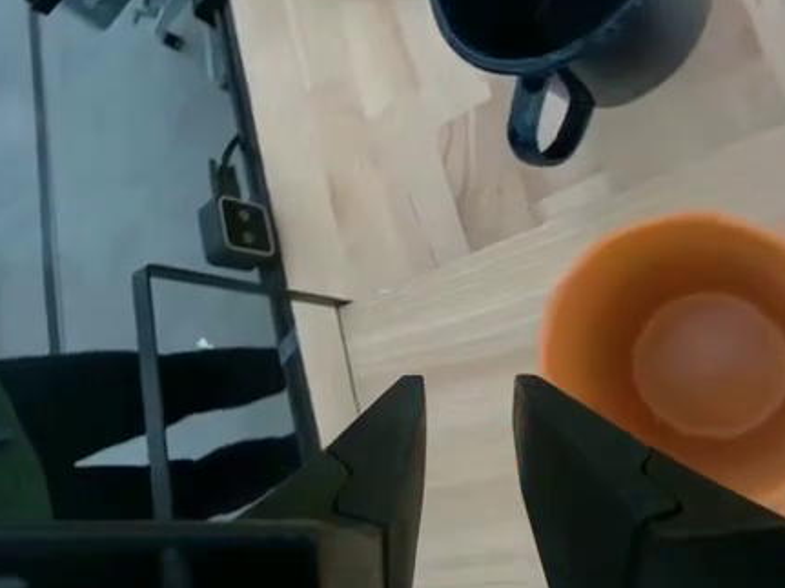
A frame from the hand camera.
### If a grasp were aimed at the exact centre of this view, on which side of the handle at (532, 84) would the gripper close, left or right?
Left

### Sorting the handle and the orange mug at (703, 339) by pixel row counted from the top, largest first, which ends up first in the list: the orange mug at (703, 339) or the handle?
The orange mug

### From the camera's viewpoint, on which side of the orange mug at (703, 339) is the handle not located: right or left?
Right

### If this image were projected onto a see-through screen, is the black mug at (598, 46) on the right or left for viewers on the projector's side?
Right

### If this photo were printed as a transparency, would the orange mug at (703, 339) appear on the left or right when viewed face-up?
Right

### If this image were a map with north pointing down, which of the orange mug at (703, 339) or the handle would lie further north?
The orange mug

